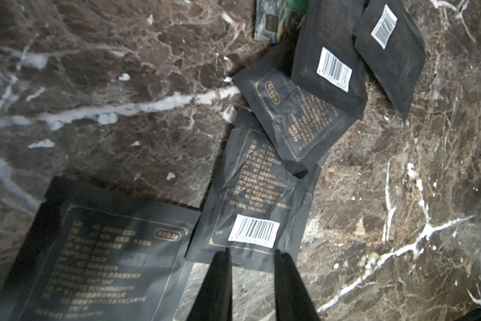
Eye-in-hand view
What's the lateral misalignment of the barcoded sachet at [256, 203] relative to the jaws? Use millimeters.
Should be 2 mm left.
how far till the fingertips are even with the barcoded sachet at [256, 203]
Use millimeters.
Something like 53 mm.
